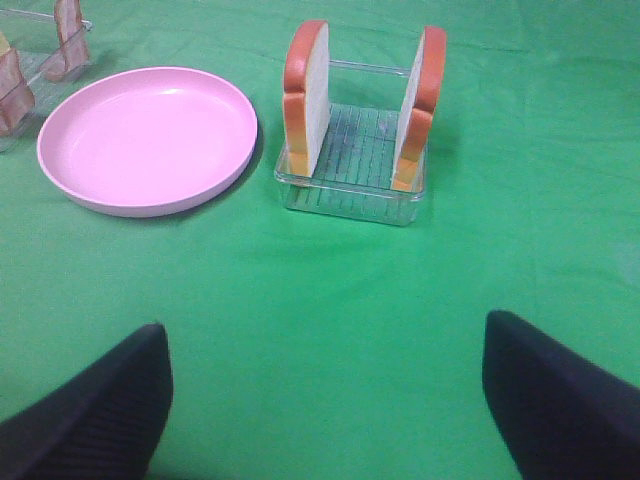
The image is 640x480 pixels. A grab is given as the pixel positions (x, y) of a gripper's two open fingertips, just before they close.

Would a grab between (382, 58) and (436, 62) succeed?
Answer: No

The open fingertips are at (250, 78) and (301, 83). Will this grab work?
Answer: No

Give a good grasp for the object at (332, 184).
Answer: [[276, 74], [326, 80]]

